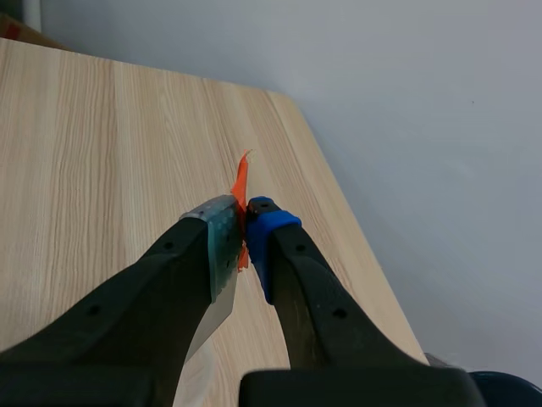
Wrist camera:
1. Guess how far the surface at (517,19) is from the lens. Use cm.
56.8
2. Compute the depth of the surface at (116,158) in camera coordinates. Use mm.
477
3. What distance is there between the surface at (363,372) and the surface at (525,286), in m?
1.164
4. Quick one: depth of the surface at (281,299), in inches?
3.7
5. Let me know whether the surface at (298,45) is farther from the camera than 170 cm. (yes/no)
No.
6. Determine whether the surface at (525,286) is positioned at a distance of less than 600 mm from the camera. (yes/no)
No.
